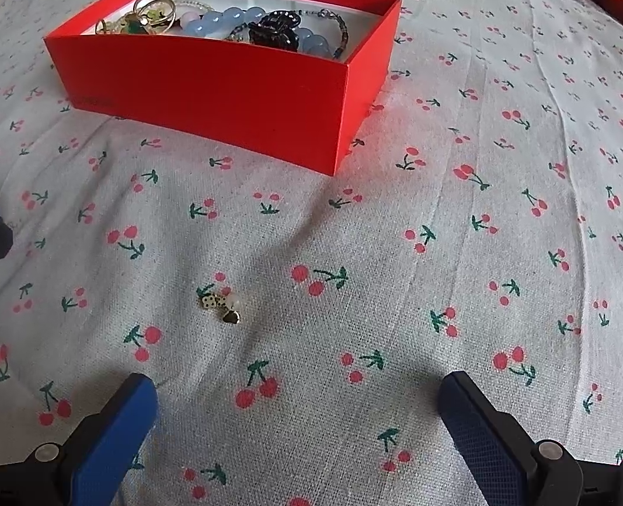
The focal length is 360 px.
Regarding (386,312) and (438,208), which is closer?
(386,312)

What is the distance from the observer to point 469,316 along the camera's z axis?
11.8 cm

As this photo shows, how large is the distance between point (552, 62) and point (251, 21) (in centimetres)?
26.9

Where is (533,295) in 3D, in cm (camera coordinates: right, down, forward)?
(8.9, 1.5, 12.4)

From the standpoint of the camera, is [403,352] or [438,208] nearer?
[403,352]

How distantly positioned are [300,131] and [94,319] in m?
0.11

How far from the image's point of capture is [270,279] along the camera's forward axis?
123 millimetres

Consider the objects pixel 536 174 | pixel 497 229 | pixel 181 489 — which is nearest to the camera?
pixel 181 489

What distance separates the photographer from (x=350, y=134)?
15.4 cm

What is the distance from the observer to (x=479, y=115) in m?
0.18

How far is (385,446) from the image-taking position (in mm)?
95

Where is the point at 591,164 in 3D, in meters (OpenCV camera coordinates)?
(0.173, -0.058, 0.169)

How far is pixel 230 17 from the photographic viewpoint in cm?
15.4

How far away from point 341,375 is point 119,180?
0.417 ft

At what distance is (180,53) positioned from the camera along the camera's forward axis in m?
0.12

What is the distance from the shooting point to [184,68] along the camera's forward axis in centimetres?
12.9

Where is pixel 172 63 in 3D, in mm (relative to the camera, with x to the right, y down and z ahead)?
(-58, -81, 129)

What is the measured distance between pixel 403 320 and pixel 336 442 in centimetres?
4.5

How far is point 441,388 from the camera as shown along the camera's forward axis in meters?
0.10

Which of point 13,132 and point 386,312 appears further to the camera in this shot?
point 13,132

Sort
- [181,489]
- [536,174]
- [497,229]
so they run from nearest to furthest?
[181,489] → [497,229] → [536,174]

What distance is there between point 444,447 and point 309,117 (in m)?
0.12

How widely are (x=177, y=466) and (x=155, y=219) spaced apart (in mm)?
93
